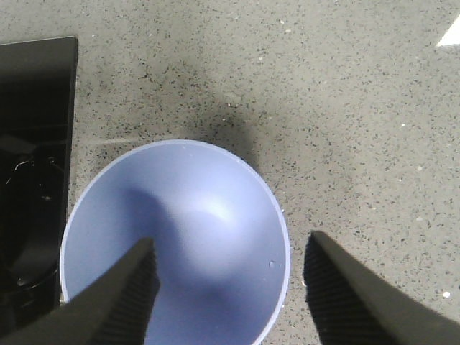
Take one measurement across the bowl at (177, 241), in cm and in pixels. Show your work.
Physical size ≈ 15.0 cm
Edge pixels: (62, 242), (289, 242)
Size in the image = 289 − 62 = 227 px
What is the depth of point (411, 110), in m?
0.299
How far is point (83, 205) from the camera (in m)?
0.247
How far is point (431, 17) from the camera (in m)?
0.318
